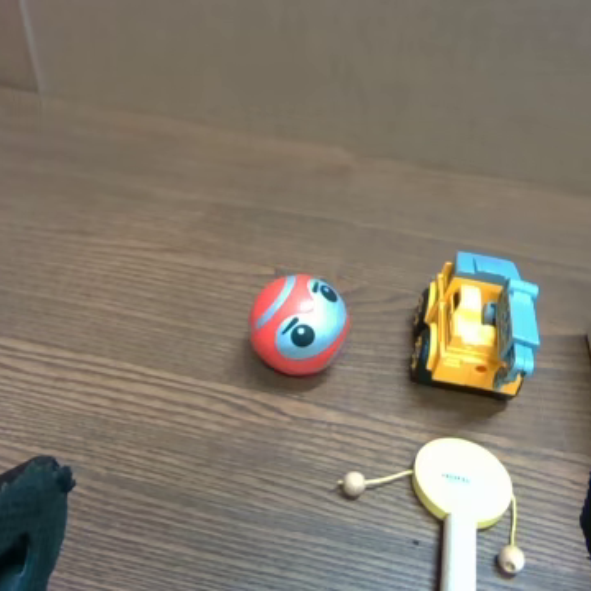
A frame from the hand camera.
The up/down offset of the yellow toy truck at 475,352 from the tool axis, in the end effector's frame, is 3.3 in down.
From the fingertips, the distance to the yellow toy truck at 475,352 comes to 8.3 in.
